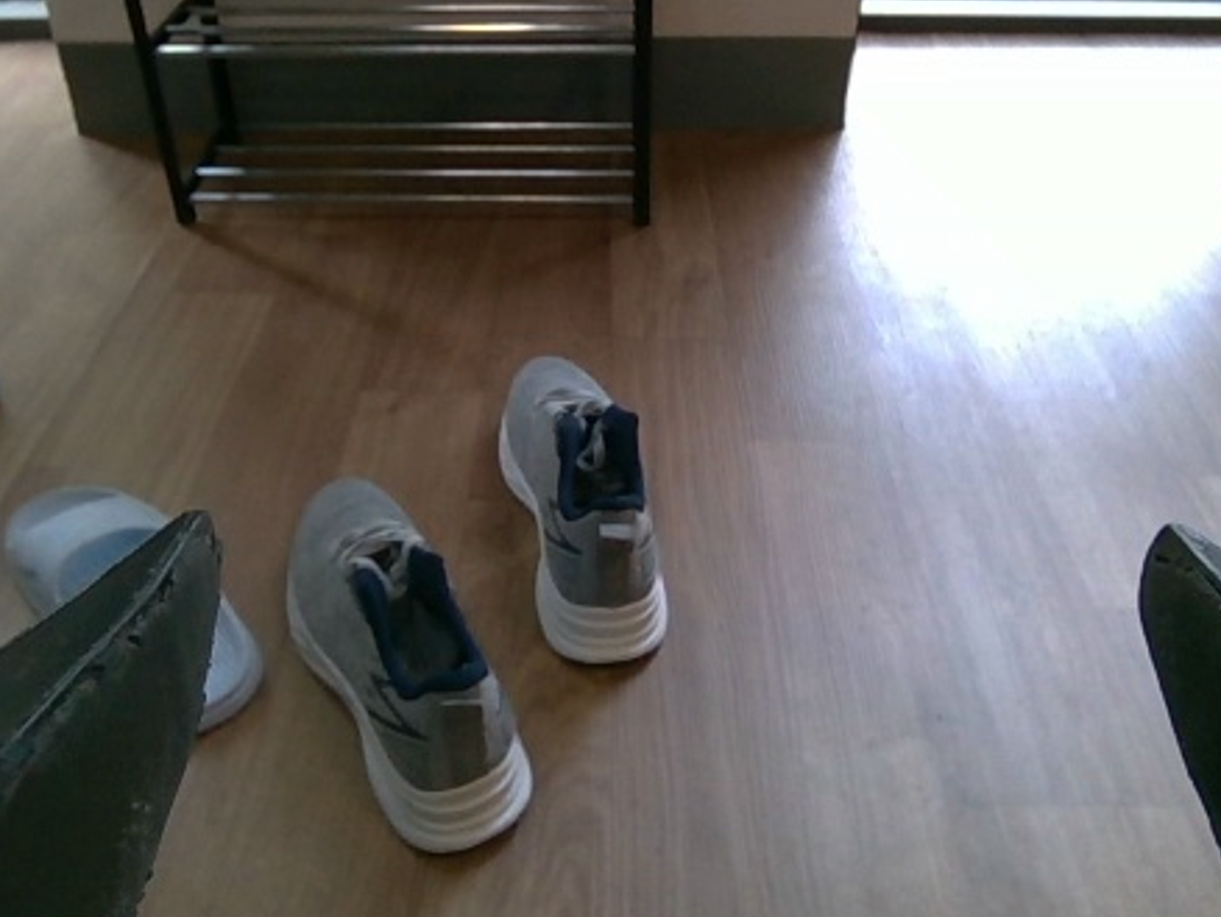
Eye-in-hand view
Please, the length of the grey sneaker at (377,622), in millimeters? About 224 mm.
